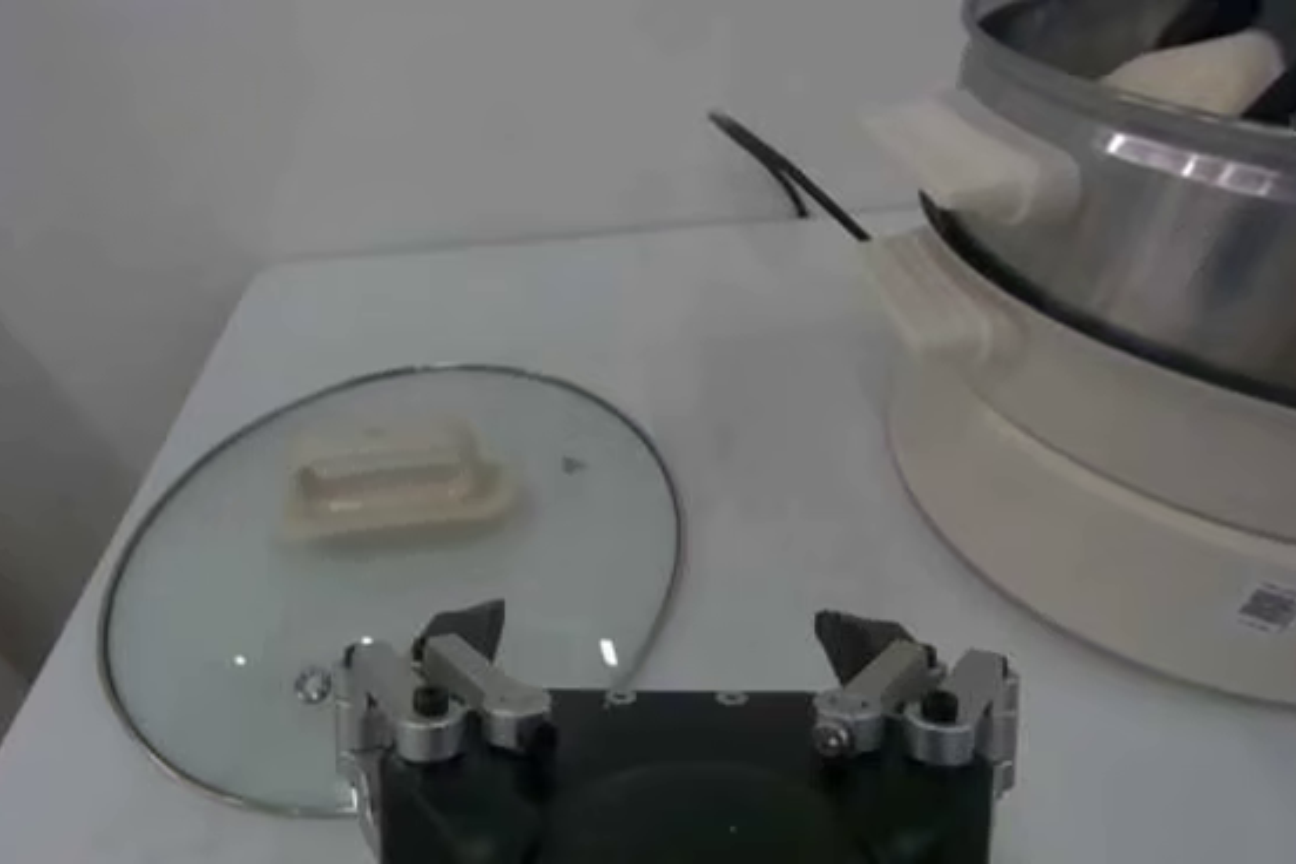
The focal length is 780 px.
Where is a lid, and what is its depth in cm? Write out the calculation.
Position in the image: (437, 489)
Opposite edges: (114, 701), (656, 453)
Size in the image = sqrt((656 - 114)^2 + (701 - 453)^2) = 596 px
Physical size ≈ 28.4 cm
Distance = focal length * physical size / size in the image = 780 * 28.4 / 596 = 37.2 cm
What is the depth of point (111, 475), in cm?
73.4
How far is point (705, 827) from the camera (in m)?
0.127
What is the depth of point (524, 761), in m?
0.147
